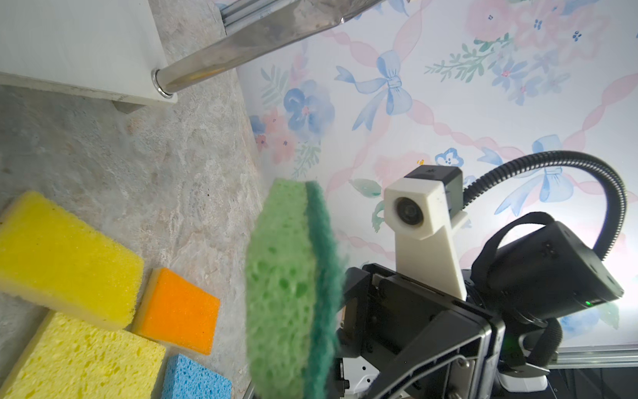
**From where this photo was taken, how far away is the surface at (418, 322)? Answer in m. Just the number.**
0.185

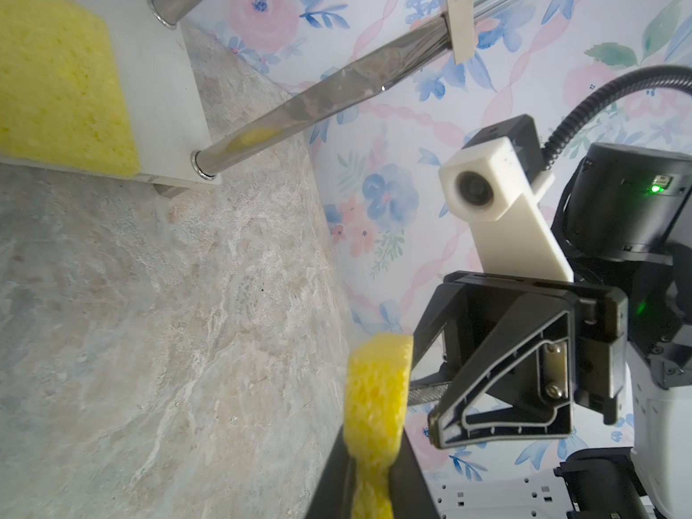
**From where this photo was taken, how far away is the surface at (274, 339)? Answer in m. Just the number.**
0.461

